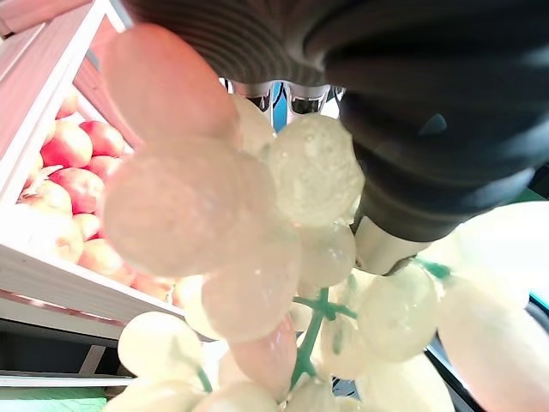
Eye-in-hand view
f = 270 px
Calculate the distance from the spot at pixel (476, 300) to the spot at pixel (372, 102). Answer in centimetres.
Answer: roughly 6.6 centimetres
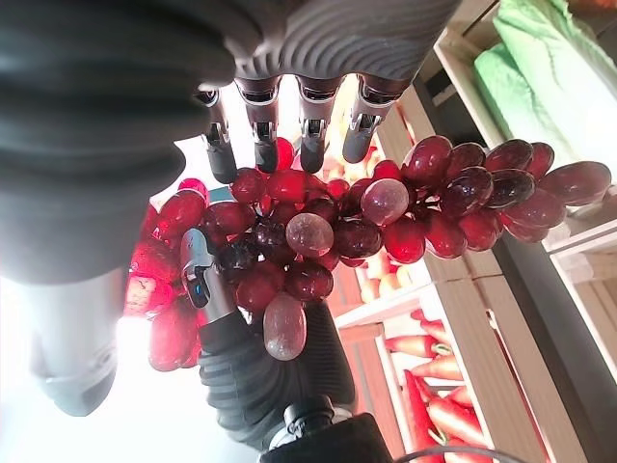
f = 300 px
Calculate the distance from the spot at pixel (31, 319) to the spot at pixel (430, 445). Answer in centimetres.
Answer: roughly 58.5 centimetres
